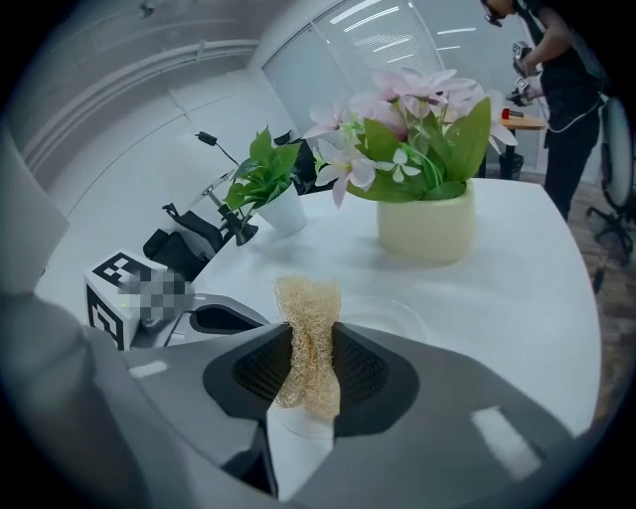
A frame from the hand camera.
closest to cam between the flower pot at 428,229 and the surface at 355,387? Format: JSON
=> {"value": "surface at 355,387"}
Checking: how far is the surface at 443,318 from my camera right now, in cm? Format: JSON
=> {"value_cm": 11.0}
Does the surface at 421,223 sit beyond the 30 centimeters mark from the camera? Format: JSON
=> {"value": false}
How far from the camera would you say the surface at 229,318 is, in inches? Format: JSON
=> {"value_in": 5.9}
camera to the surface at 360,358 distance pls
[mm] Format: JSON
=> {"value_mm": 67}
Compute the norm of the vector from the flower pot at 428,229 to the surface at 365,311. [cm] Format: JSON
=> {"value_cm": 11.0}
